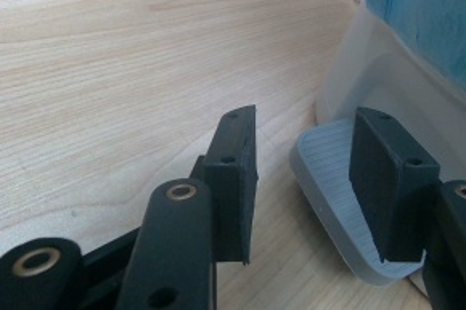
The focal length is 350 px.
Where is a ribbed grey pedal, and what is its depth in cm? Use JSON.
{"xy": [322, 151], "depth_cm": 14.3}
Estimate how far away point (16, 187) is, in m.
0.13
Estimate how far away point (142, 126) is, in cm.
16.3
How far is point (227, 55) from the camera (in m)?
0.21
